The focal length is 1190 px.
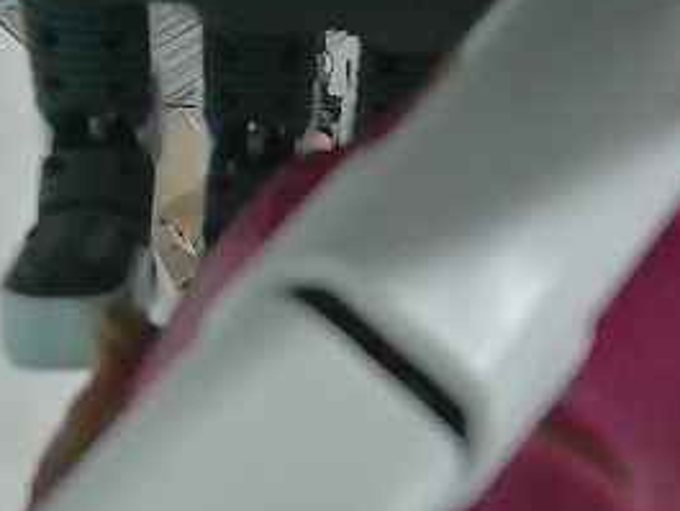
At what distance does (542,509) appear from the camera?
83 mm

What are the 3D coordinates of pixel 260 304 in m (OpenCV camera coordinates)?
(-0.005, 0.003, 0.068)

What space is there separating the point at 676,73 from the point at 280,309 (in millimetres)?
27

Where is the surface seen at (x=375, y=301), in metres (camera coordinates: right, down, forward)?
(0.002, 0.003, 0.065)

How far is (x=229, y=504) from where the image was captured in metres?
0.06

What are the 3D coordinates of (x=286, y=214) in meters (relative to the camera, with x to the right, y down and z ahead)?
(-0.004, -0.003, 0.092)

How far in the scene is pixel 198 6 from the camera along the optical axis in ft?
0.32

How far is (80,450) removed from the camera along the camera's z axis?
0.10 meters

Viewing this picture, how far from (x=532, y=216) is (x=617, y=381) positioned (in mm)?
25

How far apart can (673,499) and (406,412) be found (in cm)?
2.9

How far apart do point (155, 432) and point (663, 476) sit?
0.127ft

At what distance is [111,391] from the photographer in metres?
0.11

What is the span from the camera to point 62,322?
133mm

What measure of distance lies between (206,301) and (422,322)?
1.43 inches

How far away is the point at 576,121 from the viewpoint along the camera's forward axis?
0.07 metres

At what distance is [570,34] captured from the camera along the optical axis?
0.237 ft

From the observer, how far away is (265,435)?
64mm
